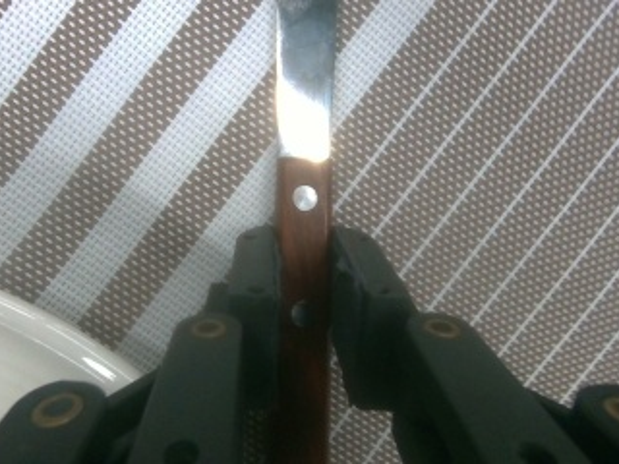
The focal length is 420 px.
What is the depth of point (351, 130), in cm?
12.4
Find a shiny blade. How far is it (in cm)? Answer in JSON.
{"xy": [306, 31], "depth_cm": 9.5}
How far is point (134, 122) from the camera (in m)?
0.12
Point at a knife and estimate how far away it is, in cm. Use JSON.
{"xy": [312, 314], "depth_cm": 9.4}
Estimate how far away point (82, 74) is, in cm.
11.3
